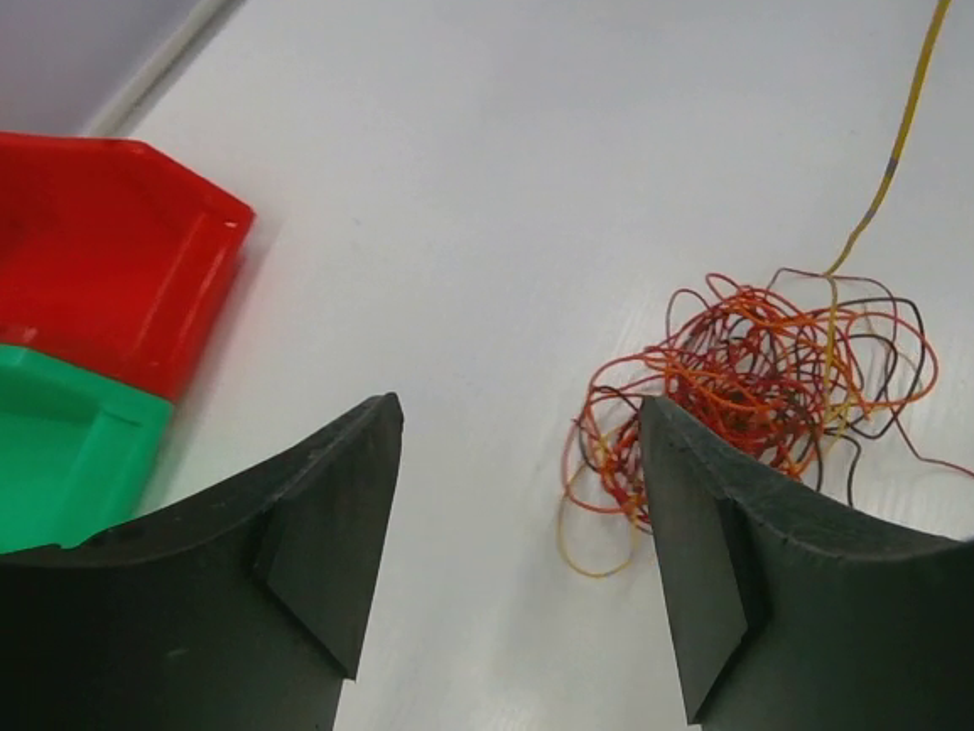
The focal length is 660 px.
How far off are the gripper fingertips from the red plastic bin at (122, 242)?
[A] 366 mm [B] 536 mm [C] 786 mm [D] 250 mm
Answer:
A
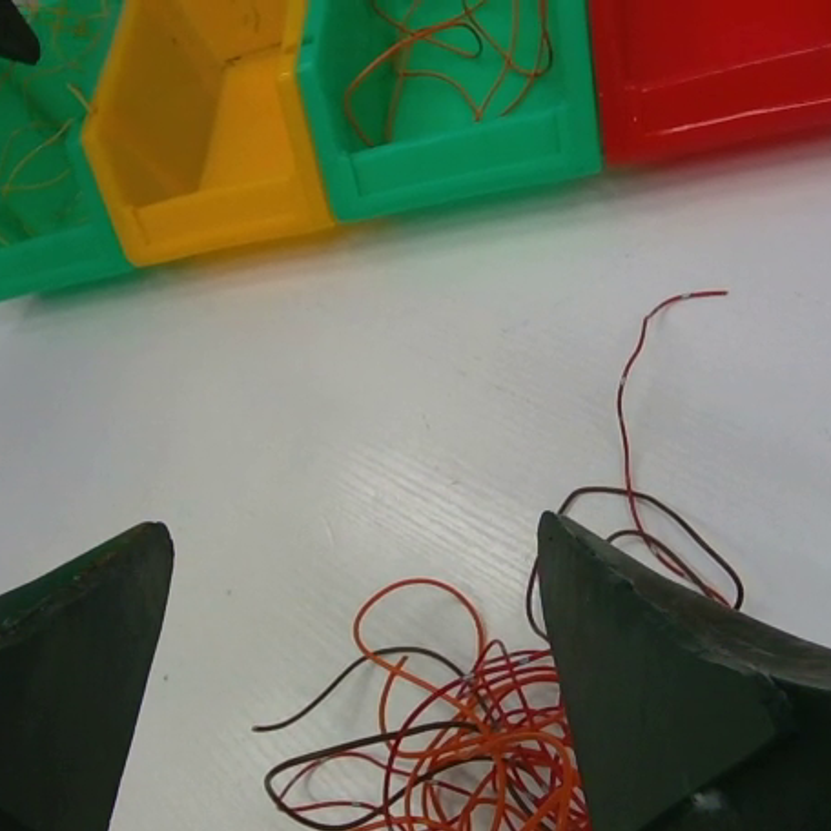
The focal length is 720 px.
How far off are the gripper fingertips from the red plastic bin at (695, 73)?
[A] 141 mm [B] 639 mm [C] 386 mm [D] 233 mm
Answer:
D
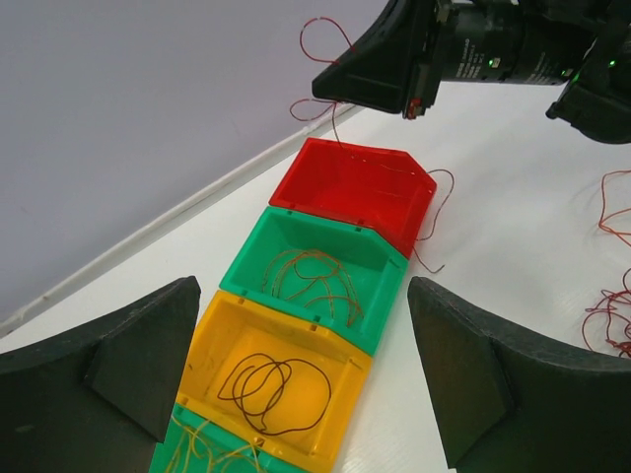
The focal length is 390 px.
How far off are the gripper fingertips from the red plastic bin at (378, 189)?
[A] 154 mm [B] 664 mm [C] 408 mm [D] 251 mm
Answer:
C
